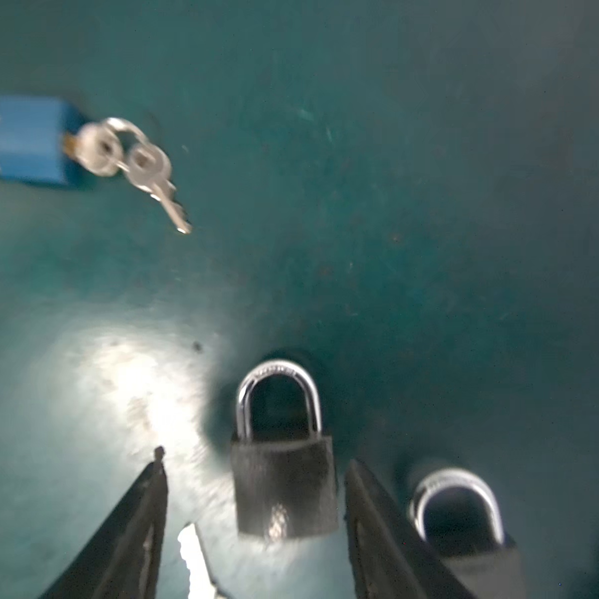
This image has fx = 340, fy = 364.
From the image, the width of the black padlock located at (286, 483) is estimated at 3.1 centimetres.
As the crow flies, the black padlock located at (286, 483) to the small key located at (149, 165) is 10.4 centimetres.
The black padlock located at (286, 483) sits 10.2 centimetres from the camera.
